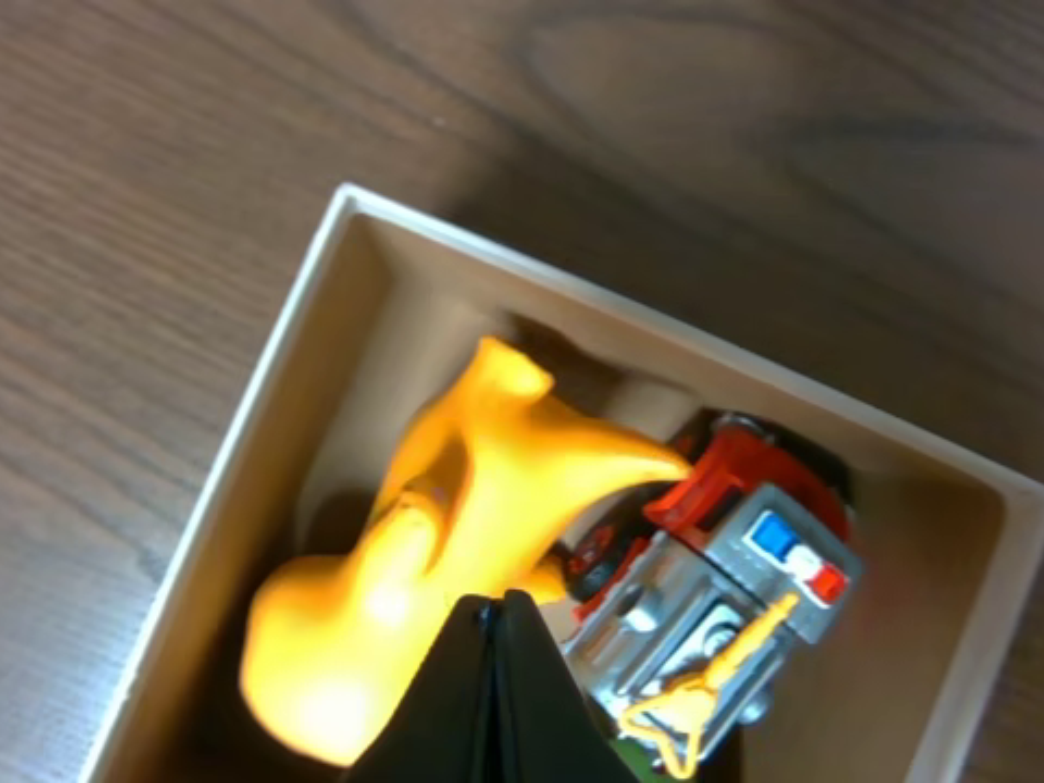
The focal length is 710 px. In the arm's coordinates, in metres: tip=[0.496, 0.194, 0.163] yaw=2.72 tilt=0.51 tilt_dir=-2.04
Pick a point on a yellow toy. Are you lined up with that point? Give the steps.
Yellow toy: pixel (507, 460)
Spot straight below the gripper: (480, 546)
Error right in the image ≈ 0.007 m
Error up in the image ≈ 0.023 m
Image right, in the arm's axes = (cos(yaw), sin(yaw)) = (cos(2.72), sin(2.72)) = (-0.912, 0.409)
Image up, in the arm's axes = (-sin(yaw), cos(yaw)) = (-0.409, -0.912)
Move = error right · image right + error up · image up = 0.007 · (-0.912, 0.409) + 0.023 · (-0.409, -0.912) = (-0.016, -0.018) m
Target = tip + move = (0.496, 0.194) + (-0.016, -0.018) = (0.480, 0.176) m
Length of the move = √((-0.016)² + (-0.018)²) = 0.024 m
Lined up (within 0.02 m)? 0.024 ≥ 0.02, so no
